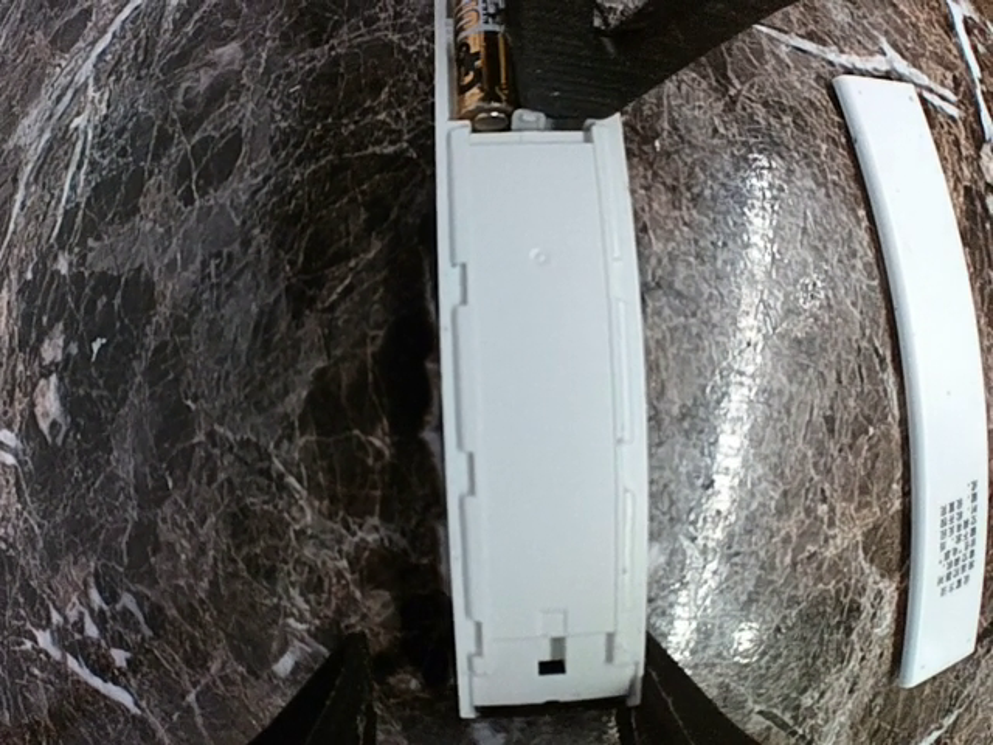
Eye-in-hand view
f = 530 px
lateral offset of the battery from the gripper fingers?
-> left 0.1 in
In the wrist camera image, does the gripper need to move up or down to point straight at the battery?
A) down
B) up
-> B
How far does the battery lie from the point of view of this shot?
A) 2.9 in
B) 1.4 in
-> A
